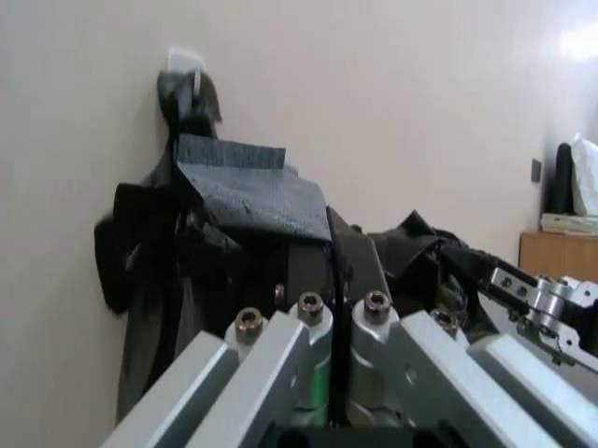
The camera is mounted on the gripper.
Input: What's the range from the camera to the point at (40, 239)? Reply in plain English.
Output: The point at (40, 239) is at a depth of 31.5cm.
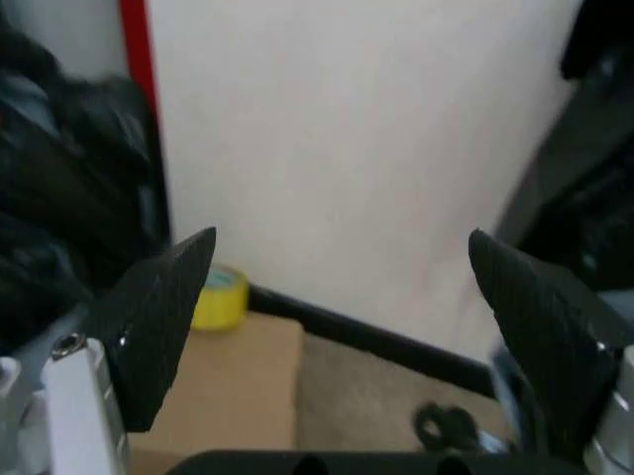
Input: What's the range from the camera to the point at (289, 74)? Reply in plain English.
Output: The point at (289, 74) is at a depth of 41.3cm.
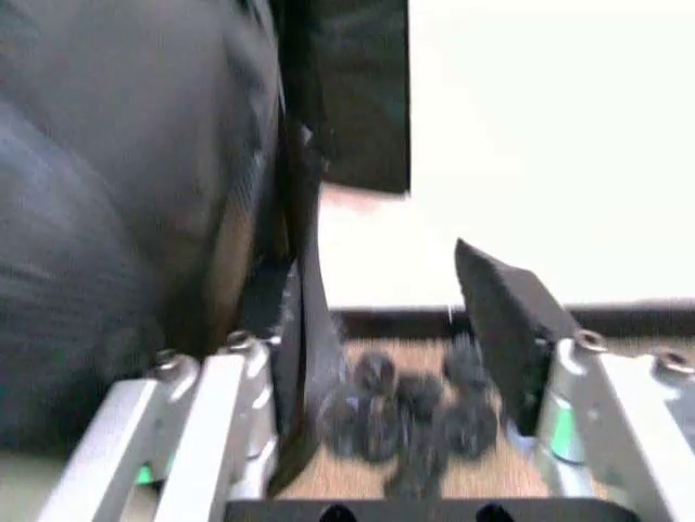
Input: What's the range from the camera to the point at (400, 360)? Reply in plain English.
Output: The point at (400, 360) is at a depth of 53.3cm.
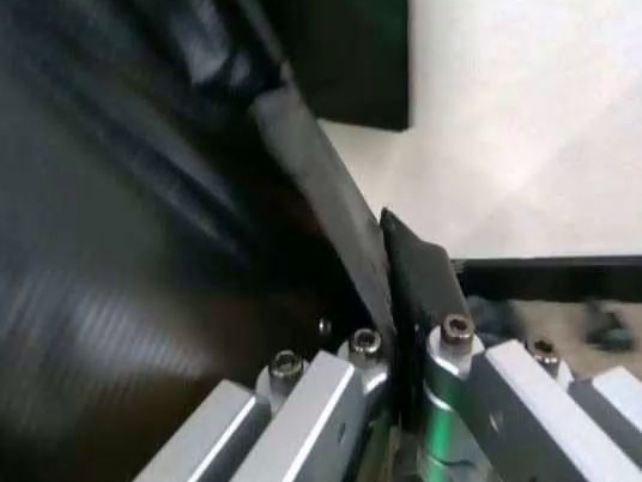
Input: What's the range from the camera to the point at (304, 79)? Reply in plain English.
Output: The point at (304, 79) is at a depth of 37.5cm.
